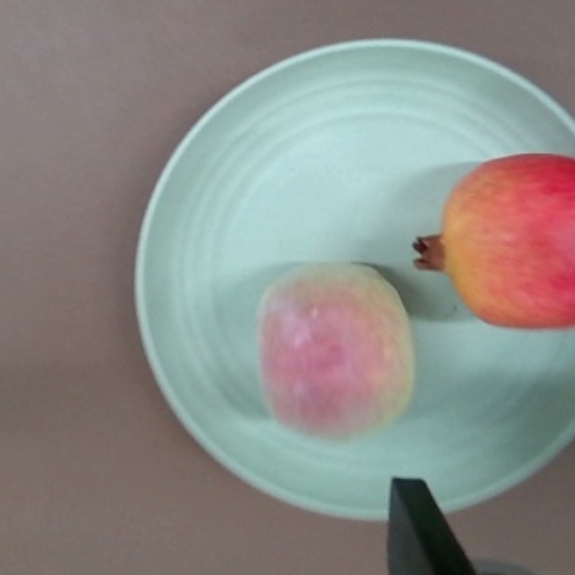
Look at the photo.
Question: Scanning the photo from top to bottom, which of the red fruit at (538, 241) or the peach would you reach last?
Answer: the peach

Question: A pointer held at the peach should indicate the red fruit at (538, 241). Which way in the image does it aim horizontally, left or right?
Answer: right

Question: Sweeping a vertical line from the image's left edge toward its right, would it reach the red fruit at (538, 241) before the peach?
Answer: no

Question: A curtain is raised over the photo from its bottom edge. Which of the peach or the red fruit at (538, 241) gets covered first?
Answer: the peach

